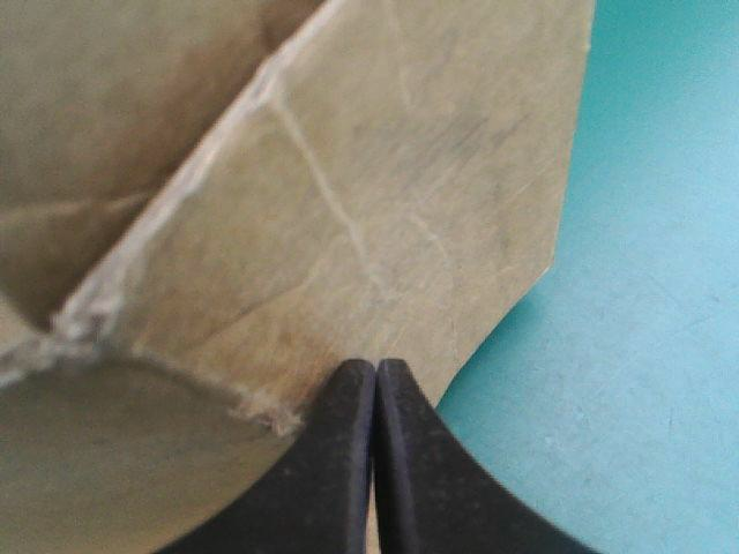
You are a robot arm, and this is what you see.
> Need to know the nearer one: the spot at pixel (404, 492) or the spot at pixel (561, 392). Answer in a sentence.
The spot at pixel (404, 492) is in front.
